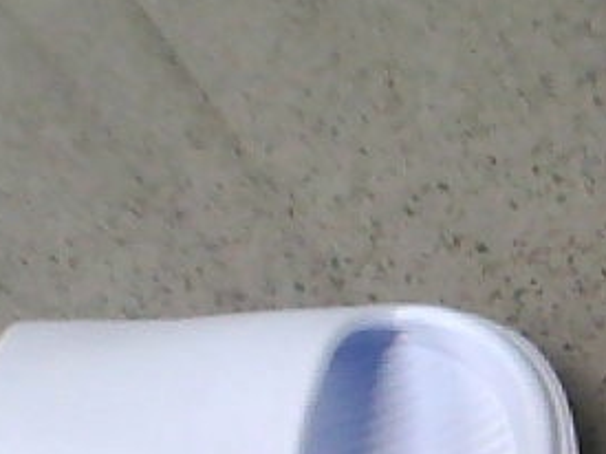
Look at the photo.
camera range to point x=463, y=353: 0.222 metres
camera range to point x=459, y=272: 0.274 metres
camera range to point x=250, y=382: 0.217 metres
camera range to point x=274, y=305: 0.303 metres
